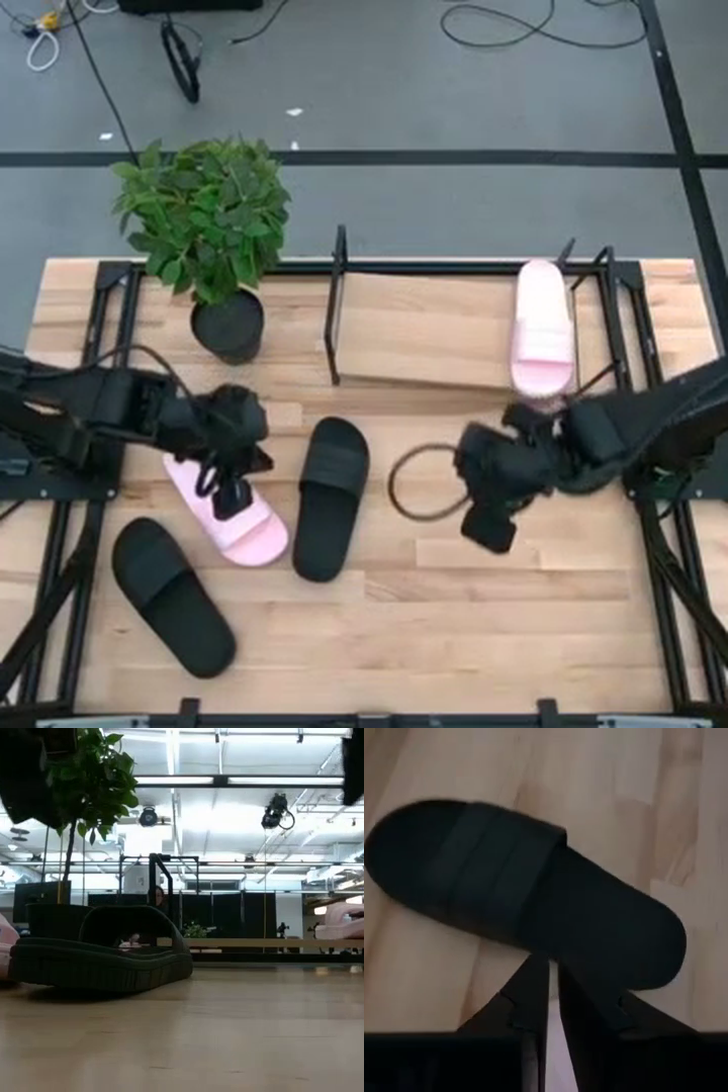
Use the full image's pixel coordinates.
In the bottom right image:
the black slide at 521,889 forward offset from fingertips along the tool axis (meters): 0.108
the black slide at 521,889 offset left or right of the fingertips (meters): left: 0.011
